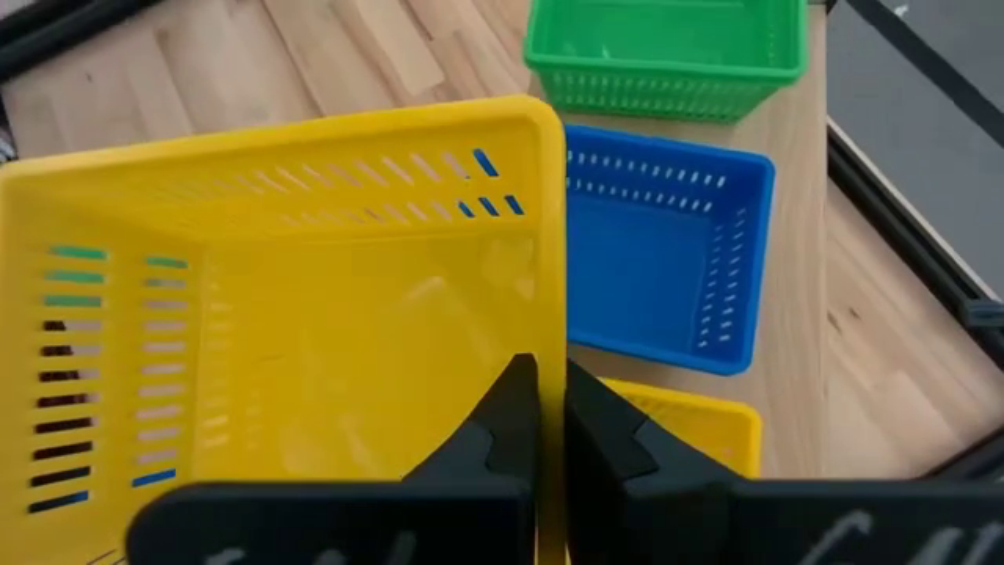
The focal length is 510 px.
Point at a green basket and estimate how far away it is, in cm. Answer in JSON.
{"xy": [636, 40], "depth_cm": 35.8}
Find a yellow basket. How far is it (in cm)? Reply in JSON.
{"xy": [284, 284], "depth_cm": 16.8}
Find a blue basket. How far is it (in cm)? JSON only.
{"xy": [667, 196], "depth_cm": 29.8}
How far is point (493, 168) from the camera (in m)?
0.119
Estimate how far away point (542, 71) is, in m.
0.297
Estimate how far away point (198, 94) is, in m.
0.576
